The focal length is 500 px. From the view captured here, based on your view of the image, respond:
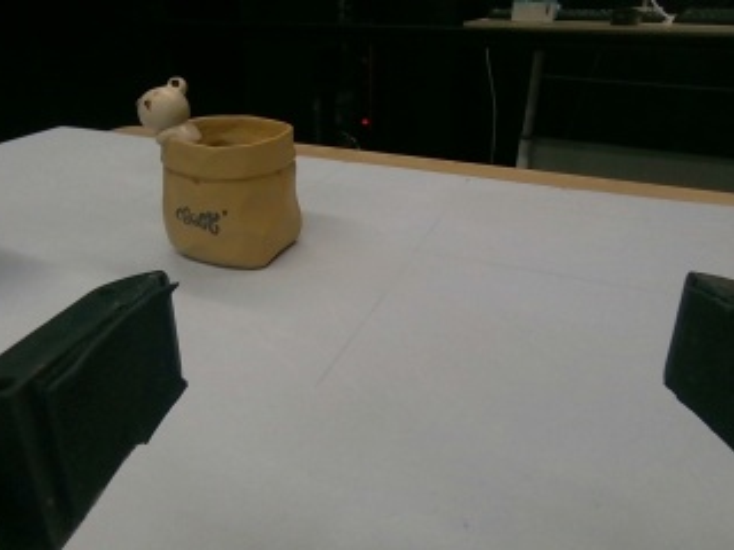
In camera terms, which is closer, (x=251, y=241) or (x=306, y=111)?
(x=251, y=241)

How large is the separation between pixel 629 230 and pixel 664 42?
0.802 meters

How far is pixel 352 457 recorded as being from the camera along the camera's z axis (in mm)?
185

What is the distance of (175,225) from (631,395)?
0.263 m

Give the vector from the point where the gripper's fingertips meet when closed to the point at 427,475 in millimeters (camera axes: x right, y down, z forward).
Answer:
(10, 65, 65)

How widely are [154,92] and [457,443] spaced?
239 millimetres

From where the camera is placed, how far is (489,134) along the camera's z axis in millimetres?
1707

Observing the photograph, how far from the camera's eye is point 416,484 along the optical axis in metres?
0.174

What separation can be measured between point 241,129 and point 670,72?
1.594 m

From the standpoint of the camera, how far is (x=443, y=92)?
1.643 m

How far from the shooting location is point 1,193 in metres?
0.423

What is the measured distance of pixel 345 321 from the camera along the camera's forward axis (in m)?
0.258

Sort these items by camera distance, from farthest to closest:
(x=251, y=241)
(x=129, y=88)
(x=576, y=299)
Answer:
(x=129, y=88)
(x=251, y=241)
(x=576, y=299)

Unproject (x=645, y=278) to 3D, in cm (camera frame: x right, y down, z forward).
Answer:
(16.5, 0.2, 29.0)

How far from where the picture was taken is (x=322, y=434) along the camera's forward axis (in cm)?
19.5

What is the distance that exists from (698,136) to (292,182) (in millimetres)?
1632

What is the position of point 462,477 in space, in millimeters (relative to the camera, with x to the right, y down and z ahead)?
(34, 72, 176)

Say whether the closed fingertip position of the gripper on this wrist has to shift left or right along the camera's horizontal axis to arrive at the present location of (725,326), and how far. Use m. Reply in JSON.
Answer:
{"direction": "right", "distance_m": 0.044}

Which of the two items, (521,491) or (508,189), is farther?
(508,189)

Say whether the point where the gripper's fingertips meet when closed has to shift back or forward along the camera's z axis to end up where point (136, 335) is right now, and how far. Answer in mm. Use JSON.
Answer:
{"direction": "back", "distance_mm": 36}

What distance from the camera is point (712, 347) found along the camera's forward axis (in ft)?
0.256

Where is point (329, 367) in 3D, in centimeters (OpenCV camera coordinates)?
(-1.7, 4.2, 22.8)

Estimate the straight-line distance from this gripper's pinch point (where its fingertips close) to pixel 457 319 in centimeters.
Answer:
15.2

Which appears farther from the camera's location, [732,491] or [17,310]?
[17,310]

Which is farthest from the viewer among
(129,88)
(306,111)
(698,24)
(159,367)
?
(306,111)

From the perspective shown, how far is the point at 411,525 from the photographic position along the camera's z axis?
0.528ft

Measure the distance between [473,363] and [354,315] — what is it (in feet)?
0.224
